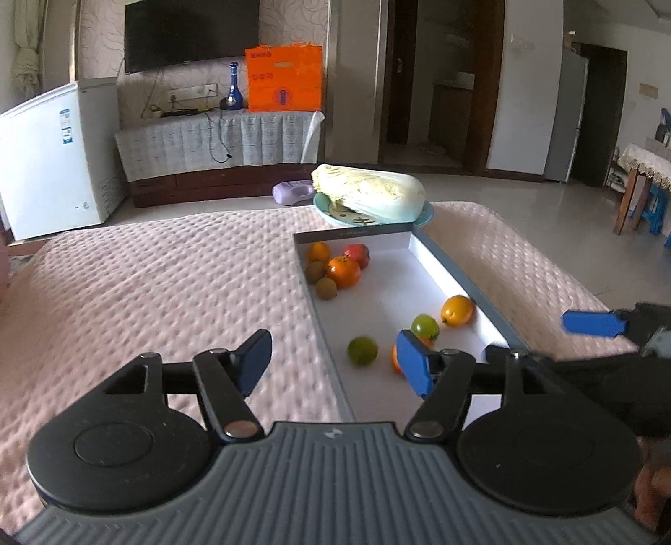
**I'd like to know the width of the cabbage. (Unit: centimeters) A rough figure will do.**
8 centimeters.

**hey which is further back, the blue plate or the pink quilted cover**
The blue plate.

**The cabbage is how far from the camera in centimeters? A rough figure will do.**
49 centimeters.

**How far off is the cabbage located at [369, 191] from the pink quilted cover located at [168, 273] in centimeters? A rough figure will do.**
33 centimeters.

